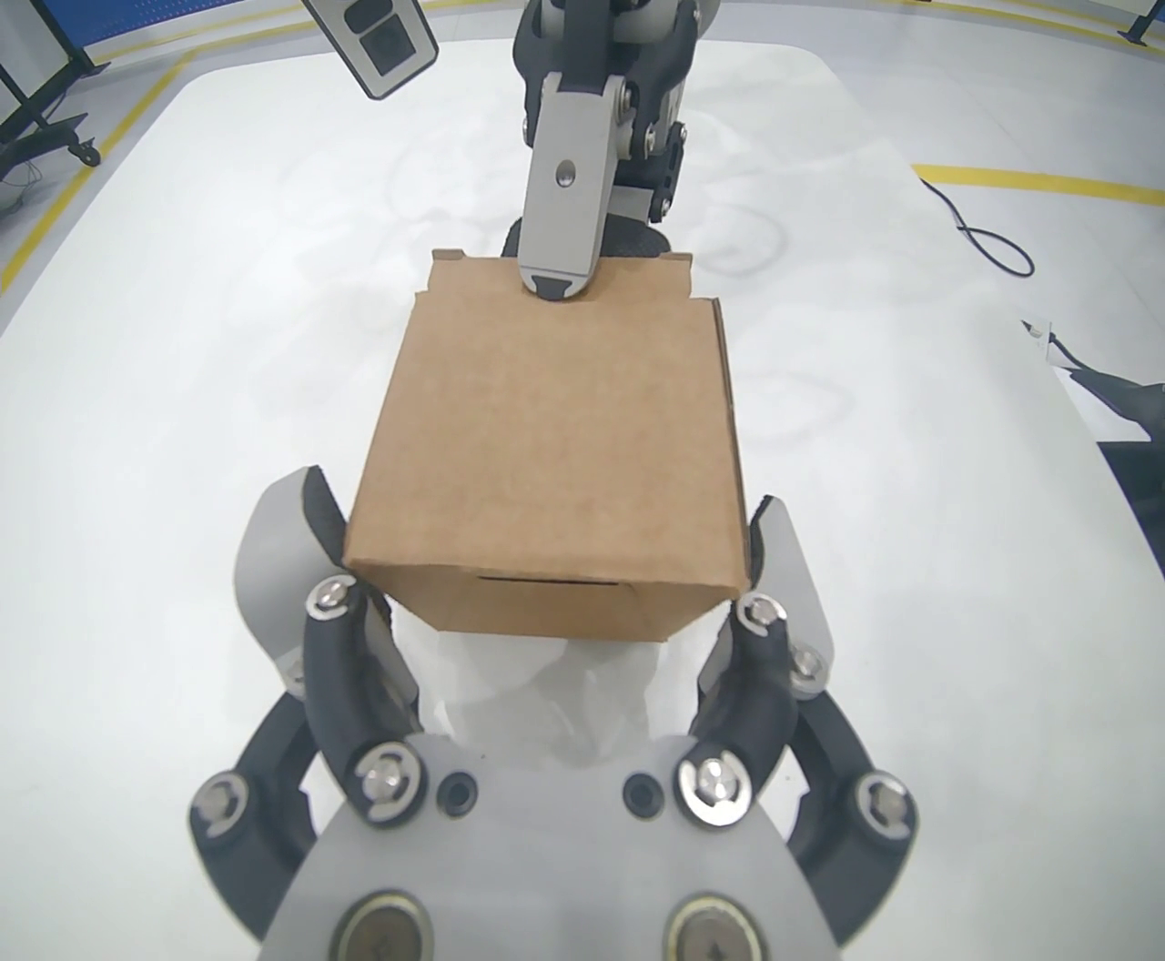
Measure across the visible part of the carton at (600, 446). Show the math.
Real span ≈ 8.0 cm
Edge pixels: (372, 441), (737, 449)
Apparent span = √((737 − 372)² + (449 − 441)²) = 365 px
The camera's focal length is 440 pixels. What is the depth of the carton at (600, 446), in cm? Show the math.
Depth = focal length × real span ÷ apparent span = 440 × 8.0 ÷ 365 = 9.6 cm
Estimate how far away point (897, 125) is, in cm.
133.4
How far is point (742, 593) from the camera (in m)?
0.08
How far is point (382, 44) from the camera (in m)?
0.14
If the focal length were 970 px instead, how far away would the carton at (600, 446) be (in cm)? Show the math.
Depth = focal length × real span ÷ apparent span = 970 × 8.0 ÷ 365 = 21.3 cm
